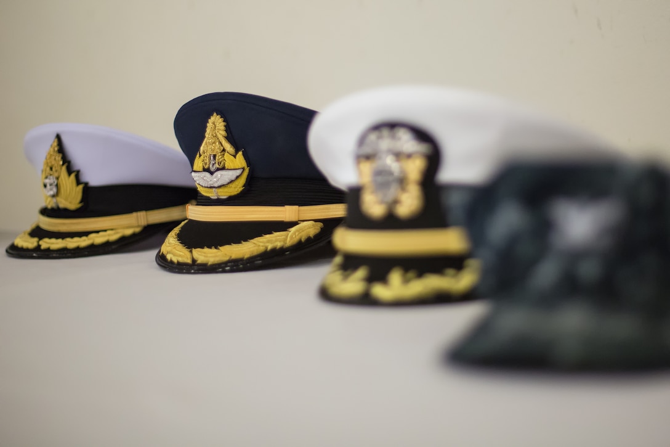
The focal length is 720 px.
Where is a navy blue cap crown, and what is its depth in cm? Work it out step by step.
Location: (253, 132)
Edges: (180, 109), (322, 176)
Apparent size = √((322 − 180)² + (176 − 109)²) = 157 px
Physical size ≈ 13.4 cm
Depth = focal length × physical size / apparent size = 720 × 13.4 / 157 = 61.5 cm
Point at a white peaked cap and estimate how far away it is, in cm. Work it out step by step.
Location: (452, 128)
Edges: (310, 128), (621, 155)
Apparent size = √((621 − 310)² + (155 − 128)²) = 312 px
Physical size ≈ 18.9 cm
Depth = focal length × physical size / apparent size = 720 × 18.9 / 312 = 43.6 cm
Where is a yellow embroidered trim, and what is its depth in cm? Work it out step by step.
Location: (236, 249)
Edges: (162, 254), (319, 230)
Apparent size = √((319 − 162)² + (254 − 230)²) = 159 px
Physical size ≈ 12.9 cm
Depth = focal length × physical size / apparent size = 720 × 12.9 / 159 = 58.4 cm
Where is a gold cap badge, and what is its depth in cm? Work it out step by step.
Location: (219, 163)
Edges: (213, 113), (222, 197)
Apparent size = √((222 − 213)² + (197 − 113)²) = 84 px
Physical size ≈ 7.1 cm
Depth = focal length × physical size / apparent size = 720 × 7.1 / 84 = 60.9 cm
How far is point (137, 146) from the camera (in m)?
0.705
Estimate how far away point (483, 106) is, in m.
0.412
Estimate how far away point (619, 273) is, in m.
0.351
